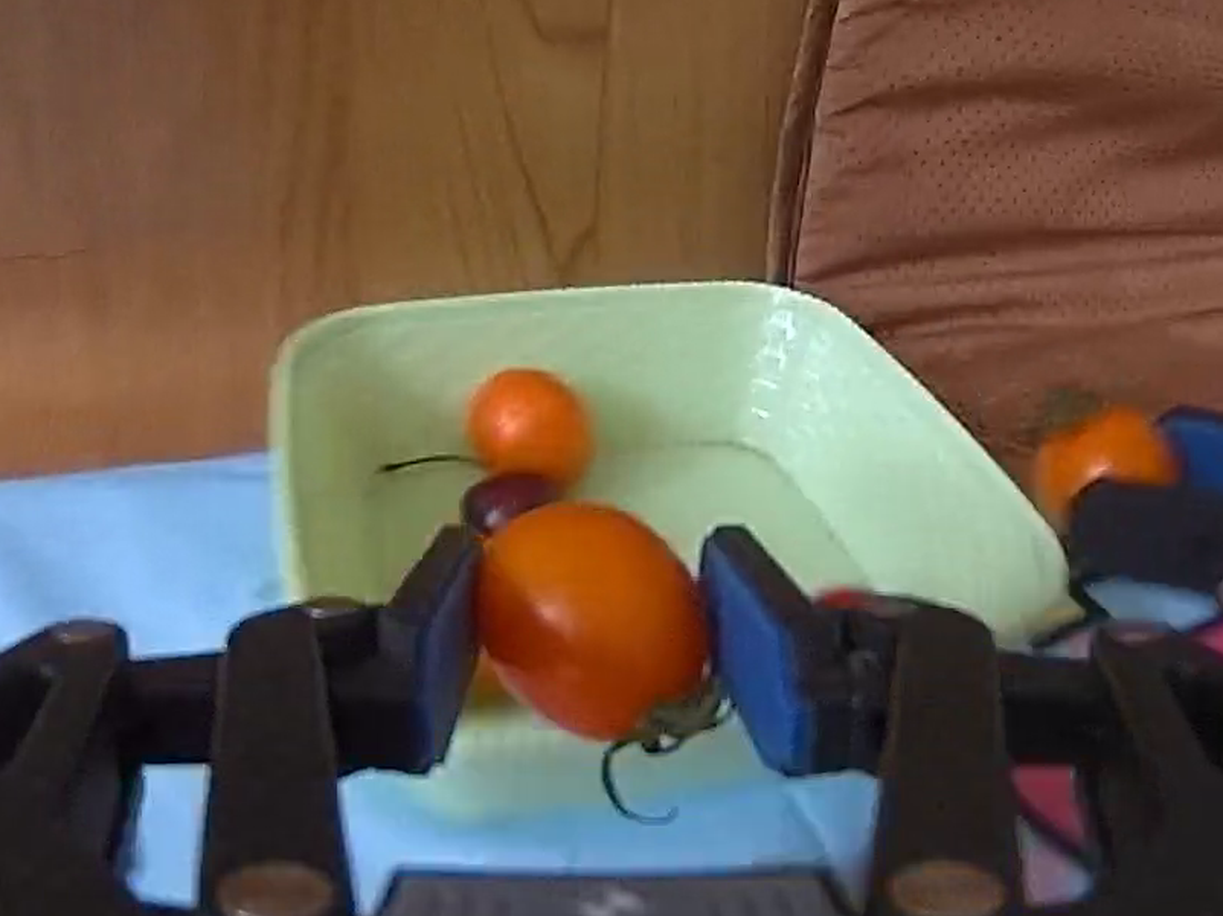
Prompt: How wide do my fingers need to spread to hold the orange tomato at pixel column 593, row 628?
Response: 27 millimeters

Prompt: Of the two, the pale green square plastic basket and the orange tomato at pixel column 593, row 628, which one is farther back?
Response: the pale green square plastic basket

